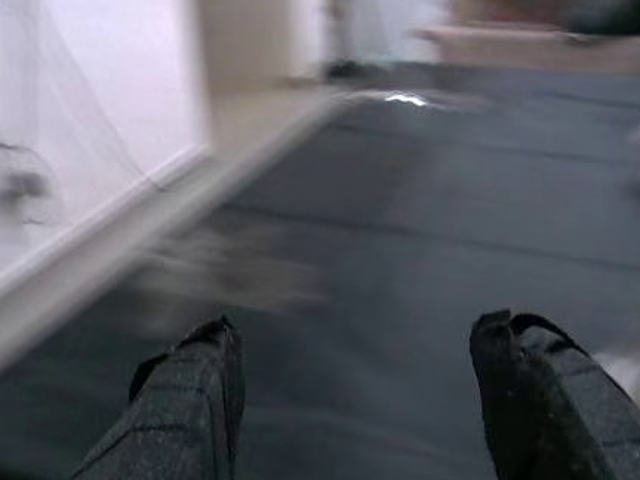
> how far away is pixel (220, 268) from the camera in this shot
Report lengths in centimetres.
Approx. 36.4 cm.
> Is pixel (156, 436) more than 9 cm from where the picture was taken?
No.
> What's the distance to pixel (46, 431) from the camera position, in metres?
Approx. 0.246 m.
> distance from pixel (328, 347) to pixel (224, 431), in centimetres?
Approx. 21.7 cm.
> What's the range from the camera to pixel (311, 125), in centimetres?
Approx. 61.2 cm.
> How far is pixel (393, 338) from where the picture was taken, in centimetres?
Approx. 29.8 cm.
